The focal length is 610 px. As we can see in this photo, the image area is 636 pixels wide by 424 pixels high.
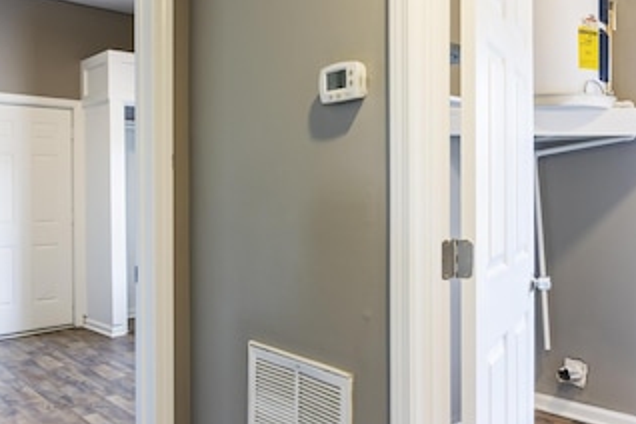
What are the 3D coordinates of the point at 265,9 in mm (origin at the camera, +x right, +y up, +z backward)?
(-144, 594, -1818)

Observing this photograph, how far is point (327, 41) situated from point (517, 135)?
65 centimetres

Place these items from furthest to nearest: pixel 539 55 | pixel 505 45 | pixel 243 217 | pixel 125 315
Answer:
pixel 125 315
pixel 539 55
pixel 243 217
pixel 505 45

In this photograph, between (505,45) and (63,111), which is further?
(63,111)

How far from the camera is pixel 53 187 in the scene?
583cm

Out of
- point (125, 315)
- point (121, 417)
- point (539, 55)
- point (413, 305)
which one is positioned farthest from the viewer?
point (125, 315)

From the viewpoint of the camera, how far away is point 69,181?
232 inches

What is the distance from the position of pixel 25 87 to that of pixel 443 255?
5109 mm

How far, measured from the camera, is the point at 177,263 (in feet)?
7.16

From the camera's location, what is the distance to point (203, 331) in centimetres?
215

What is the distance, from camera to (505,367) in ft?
5.49

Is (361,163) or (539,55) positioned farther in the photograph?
(539,55)

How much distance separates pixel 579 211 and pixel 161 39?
216cm

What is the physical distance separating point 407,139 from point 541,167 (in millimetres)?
2124

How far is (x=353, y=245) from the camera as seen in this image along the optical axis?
153 cm

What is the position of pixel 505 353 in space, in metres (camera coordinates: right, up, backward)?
(0.53, -0.40, -1.67)

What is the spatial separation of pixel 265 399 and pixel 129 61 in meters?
4.24

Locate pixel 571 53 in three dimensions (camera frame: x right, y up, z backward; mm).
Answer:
(1095, 690, -2471)

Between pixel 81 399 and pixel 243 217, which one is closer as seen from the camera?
pixel 243 217

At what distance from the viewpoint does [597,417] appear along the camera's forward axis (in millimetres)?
2983

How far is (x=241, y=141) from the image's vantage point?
6.37 ft

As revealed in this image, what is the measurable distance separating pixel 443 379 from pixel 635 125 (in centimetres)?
179

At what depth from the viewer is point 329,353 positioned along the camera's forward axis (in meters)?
1.62
